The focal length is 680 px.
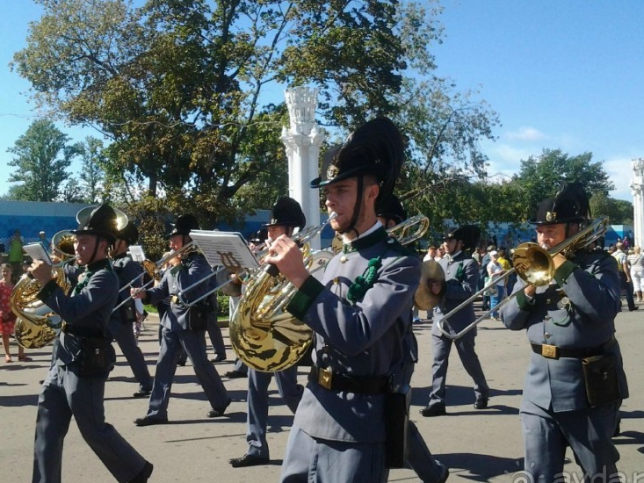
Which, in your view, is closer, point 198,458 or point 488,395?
point 198,458

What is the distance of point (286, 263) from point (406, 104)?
24156 mm

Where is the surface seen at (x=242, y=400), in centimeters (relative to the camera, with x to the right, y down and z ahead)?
(-93, 187, 801)

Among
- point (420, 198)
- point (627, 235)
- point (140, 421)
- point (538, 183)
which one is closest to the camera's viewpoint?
point (140, 421)

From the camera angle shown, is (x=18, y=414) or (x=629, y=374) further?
(x=629, y=374)

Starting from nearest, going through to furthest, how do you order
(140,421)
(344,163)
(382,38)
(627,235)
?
1. (344,163)
2. (140,421)
3. (382,38)
4. (627,235)

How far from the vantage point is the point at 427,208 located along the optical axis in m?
26.0

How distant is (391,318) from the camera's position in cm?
252

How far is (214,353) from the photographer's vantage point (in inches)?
440

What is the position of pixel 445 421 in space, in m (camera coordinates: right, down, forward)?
(1.25, 1.83, 6.91)

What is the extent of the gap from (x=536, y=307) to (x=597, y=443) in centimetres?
85

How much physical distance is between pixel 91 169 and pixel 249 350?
66286 mm

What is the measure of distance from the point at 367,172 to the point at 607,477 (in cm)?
215

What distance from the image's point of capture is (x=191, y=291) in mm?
7344

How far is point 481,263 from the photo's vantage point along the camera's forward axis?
21397mm

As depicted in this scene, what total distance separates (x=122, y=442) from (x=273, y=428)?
2.38 meters

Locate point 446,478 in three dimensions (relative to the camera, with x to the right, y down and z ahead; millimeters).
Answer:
(865, 1643, 4734)

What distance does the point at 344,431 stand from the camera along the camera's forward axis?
8.64 ft

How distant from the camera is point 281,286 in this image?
2.97 metres

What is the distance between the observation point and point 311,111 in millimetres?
15465

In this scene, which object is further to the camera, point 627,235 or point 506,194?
point 627,235

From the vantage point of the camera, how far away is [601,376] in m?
3.80

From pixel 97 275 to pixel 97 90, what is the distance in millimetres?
21062
